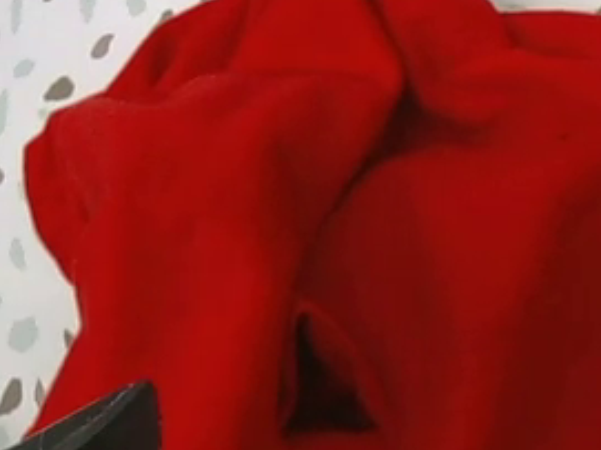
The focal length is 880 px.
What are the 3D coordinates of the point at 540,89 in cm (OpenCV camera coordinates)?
(5.9, -3.3, 21.4)

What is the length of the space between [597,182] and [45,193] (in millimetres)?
242

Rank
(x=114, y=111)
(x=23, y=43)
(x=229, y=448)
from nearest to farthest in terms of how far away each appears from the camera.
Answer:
(x=229, y=448) < (x=114, y=111) < (x=23, y=43)

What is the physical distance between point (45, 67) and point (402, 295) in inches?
10.06

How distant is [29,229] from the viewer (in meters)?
0.39

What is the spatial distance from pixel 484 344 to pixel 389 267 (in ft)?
0.10

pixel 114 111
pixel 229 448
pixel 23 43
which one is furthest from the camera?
pixel 23 43

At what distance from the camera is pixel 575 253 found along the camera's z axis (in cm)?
19.9

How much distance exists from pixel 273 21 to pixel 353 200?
72mm

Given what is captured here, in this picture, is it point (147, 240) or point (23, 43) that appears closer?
point (147, 240)

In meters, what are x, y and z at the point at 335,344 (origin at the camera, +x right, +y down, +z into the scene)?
(0.008, 0.027, 0.195)

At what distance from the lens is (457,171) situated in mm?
211

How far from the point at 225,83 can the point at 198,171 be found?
34mm

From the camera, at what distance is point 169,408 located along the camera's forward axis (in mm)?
183

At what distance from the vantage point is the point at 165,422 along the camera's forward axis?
0.597 feet

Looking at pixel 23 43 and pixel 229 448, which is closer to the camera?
pixel 229 448

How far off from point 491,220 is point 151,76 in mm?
157

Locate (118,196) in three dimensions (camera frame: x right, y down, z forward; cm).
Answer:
(-3.9, -0.6, 19.9)

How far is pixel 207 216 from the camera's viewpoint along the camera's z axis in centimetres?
19.1

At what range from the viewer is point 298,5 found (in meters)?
0.25

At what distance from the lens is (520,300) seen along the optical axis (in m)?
0.19

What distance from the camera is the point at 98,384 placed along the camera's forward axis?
0.19m

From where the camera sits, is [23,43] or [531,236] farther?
[23,43]
